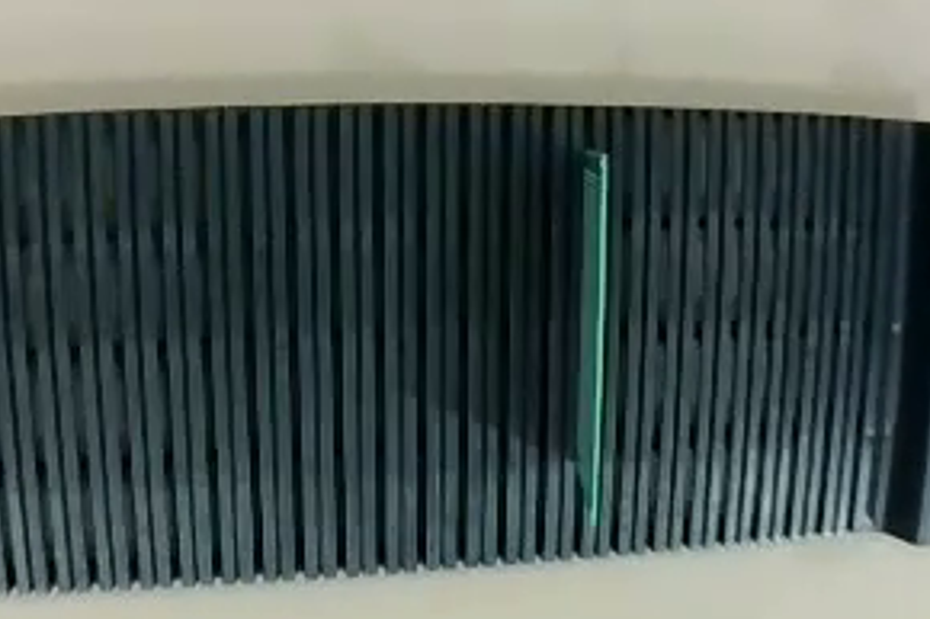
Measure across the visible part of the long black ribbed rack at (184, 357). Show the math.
Real span: about 17.7 cm
Opposite edges: (403, 105), (436, 569)
Span in pixels = sqrt((436 - 403)^2 + (569 - 105)^2) = 465 px
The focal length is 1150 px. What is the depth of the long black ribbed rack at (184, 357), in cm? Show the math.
Depth = focal length * real span / span in pixels = 1150 * 17.7 / 465 = 43.8 cm
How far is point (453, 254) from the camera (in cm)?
41.8
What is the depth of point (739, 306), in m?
0.44
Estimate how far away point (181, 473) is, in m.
0.42
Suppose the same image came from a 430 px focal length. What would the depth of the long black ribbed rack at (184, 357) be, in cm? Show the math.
Depth = focal length * real span / span in pixels = 430 * 17.7 / 465 = 16.4 cm
